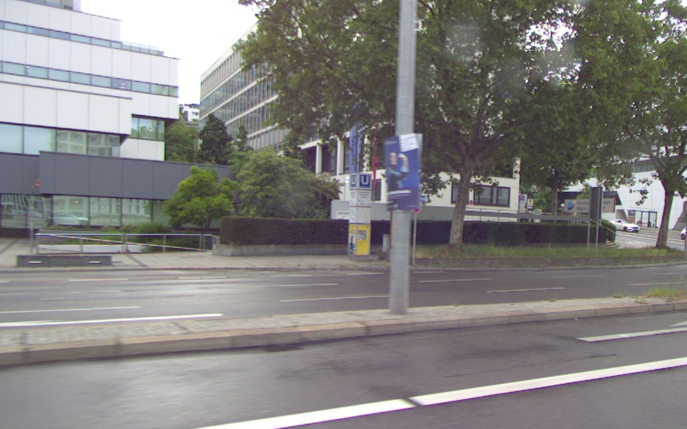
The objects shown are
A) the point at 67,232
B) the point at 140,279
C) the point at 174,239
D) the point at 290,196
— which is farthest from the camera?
the point at 290,196

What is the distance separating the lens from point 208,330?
7.12 meters

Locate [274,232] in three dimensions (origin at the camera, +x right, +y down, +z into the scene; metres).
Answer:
(-3.40, 0.88, 28.17)

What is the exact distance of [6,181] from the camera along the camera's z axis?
3654cm

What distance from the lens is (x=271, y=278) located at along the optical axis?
57.3ft

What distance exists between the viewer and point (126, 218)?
3556cm

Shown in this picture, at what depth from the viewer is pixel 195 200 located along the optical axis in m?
32.7

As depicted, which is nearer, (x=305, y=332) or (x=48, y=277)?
(x=305, y=332)

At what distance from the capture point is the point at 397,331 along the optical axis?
8333 millimetres

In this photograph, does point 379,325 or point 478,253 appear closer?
point 379,325

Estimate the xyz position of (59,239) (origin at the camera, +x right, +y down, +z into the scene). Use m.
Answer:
(-15.58, 1.38, 31.86)

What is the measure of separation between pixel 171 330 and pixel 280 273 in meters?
12.1

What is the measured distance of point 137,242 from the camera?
3320 cm

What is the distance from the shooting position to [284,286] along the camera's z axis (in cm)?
1476

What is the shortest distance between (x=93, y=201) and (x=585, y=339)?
110 ft

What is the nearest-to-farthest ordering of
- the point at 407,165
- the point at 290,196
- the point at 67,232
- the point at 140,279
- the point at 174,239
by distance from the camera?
1. the point at 407,165
2. the point at 140,279
3. the point at 67,232
4. the point at 174,239
5. the point at 290,196

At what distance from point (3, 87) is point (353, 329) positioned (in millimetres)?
35960

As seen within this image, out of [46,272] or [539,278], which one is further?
[539,278]

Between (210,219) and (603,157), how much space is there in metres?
25.6

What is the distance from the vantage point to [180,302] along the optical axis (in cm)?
1124

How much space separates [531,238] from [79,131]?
100 feet

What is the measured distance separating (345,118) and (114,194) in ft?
54.2

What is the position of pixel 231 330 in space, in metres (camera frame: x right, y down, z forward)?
(-1.42, 1.44, 7.23)
